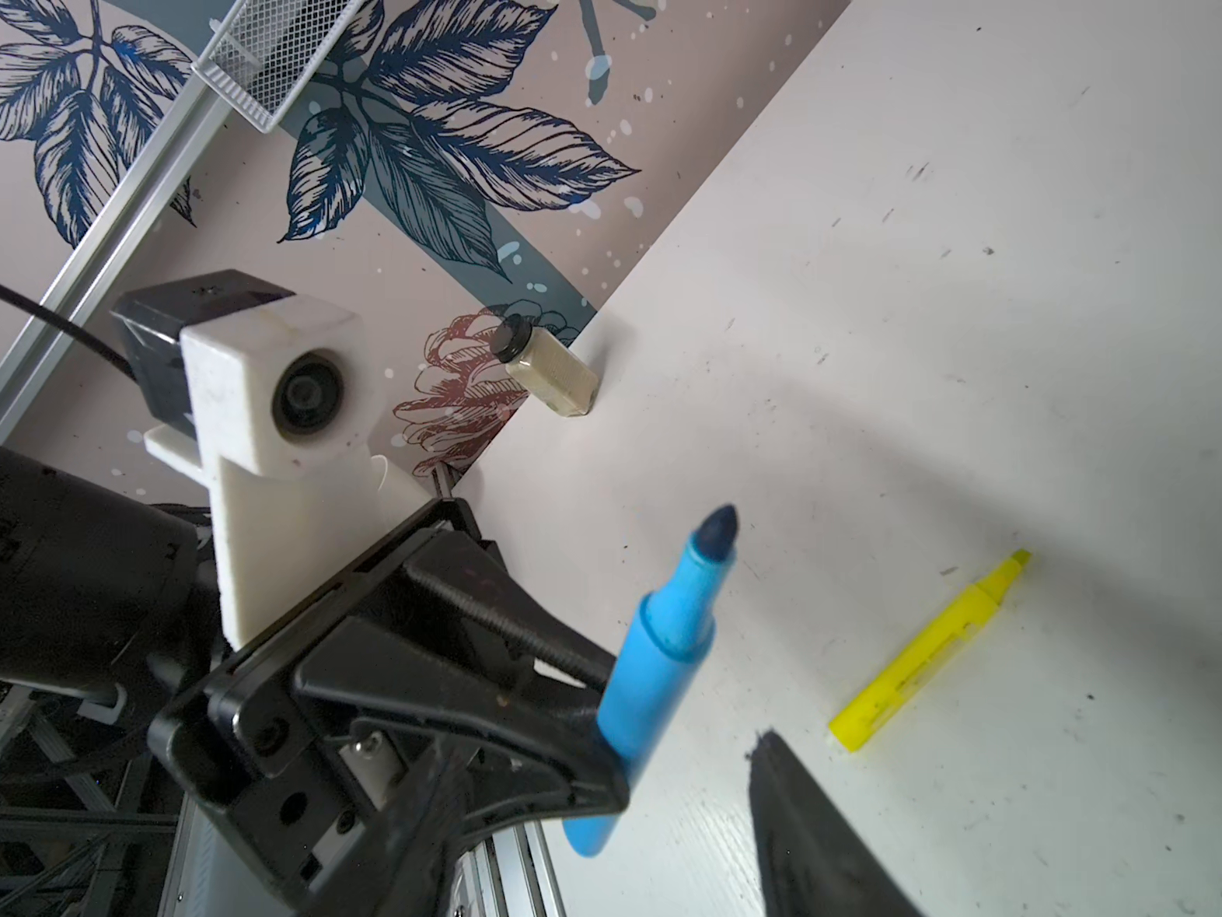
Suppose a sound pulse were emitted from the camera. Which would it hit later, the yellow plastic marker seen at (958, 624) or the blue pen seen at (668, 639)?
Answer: the yellow plastic marker
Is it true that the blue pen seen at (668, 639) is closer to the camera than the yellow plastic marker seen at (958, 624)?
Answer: yes
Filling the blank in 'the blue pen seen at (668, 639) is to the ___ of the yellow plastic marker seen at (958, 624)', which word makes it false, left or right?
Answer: right
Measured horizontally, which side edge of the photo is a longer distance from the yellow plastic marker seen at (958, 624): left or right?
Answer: left
